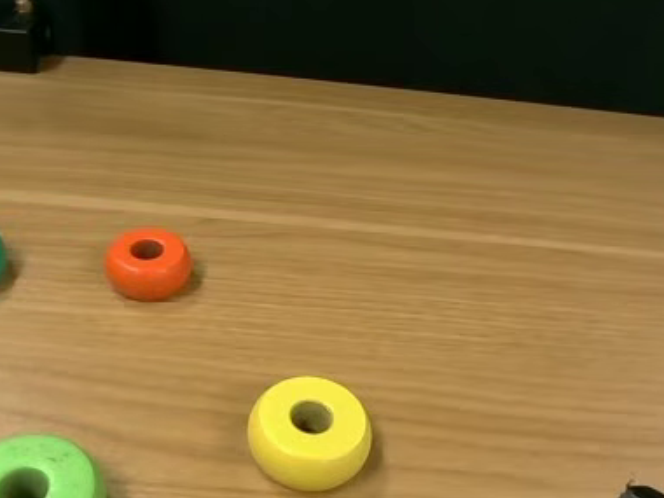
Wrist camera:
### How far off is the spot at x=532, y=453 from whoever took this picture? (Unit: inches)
Approximately 11.5 inches.

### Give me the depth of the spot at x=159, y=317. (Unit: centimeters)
The depth is 32.9 centimeters.

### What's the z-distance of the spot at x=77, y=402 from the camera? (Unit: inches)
Its depth is about 11.0 inches.

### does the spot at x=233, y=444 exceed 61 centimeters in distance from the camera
no

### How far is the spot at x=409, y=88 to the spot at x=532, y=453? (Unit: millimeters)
The distance is about 488 millimeters.

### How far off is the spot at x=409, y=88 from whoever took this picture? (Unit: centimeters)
Its depth is about 71.1 centimeters.

